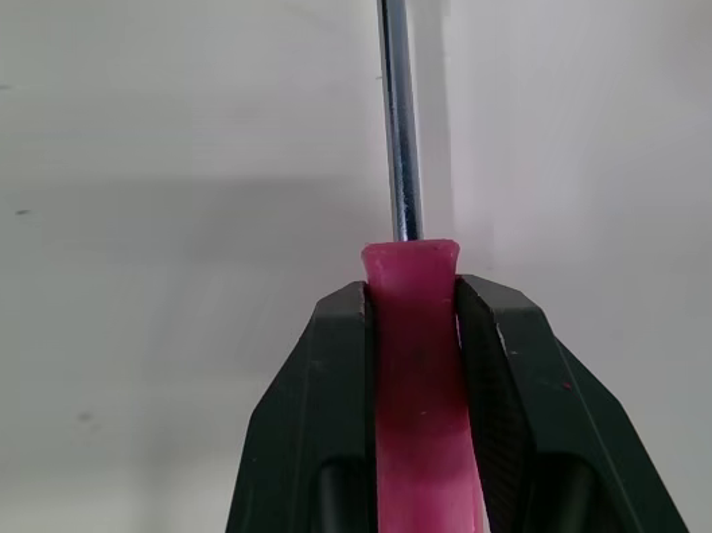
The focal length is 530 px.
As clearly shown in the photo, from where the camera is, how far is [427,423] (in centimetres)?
9.0

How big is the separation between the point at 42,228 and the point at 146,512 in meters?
0.06

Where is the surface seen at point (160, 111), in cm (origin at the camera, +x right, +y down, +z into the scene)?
(-4.1, -3.3, 11.1)

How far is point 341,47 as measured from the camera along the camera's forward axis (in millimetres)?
113

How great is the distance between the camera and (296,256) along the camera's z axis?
10.7 centimetres

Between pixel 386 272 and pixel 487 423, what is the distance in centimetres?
3.0

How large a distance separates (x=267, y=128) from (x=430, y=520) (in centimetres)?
8.2

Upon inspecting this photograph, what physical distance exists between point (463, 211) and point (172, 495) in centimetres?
8.1

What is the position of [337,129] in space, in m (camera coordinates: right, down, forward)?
(-0.004, -0.029, 0.112)

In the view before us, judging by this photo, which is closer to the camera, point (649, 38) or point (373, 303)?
point (373, 303)

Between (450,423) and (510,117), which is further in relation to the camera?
(510,117)

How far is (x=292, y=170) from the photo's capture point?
0.11m

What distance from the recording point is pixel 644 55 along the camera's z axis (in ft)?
0.39

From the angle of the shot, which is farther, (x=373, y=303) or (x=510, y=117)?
(x=510, y=117)

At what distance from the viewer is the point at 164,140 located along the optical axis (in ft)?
0.36

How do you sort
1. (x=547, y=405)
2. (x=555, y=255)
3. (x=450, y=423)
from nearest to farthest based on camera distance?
1. (x=547, y=405)
2. (x=450, y=423)
3. (x=555, y=255)

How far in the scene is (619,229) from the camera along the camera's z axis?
115 mm

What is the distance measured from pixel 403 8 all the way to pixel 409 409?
0.08m

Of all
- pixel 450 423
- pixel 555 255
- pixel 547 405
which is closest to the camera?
pixel 547 405

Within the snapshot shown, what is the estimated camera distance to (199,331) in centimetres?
10.6

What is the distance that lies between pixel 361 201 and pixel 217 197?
0.03 meters

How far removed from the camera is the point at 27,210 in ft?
0.35

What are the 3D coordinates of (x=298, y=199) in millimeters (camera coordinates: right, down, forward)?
(-12, -14, 109)
